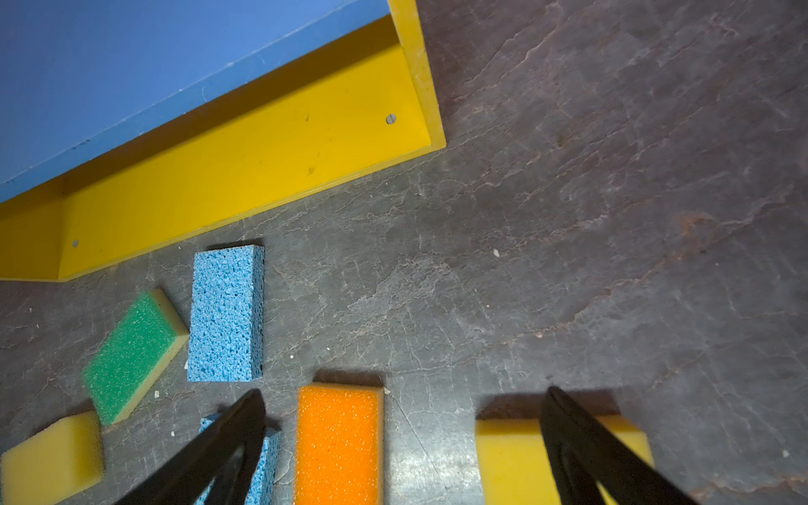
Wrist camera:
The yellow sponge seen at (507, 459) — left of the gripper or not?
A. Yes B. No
B.
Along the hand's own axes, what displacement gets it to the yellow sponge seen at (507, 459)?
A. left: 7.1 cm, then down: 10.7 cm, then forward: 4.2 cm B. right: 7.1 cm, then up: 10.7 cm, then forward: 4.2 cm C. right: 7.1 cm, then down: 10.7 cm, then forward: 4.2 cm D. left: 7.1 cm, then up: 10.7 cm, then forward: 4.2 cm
C.
